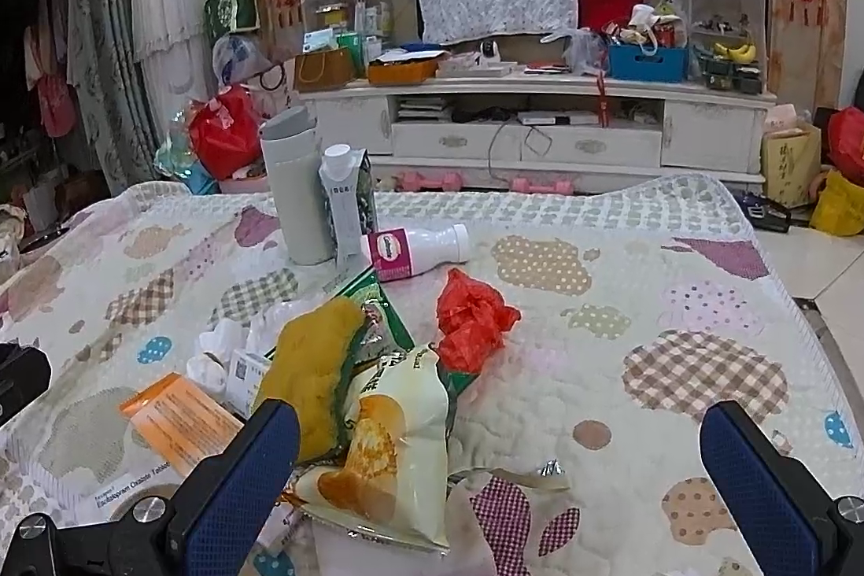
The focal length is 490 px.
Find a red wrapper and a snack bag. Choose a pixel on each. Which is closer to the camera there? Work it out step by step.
Red wrapper: at (474, 317), depth ≈ 36.6 cm
Snack bag: at (387, 451), depth ≈ 20.3 cm
Comparison: 20.3 < 36.6
Closer to the camera: snack bag
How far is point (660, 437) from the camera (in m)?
0.301
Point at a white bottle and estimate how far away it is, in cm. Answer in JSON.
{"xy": [419, 249], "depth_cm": 47.9}
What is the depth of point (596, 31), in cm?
170.2
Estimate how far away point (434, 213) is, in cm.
62.5
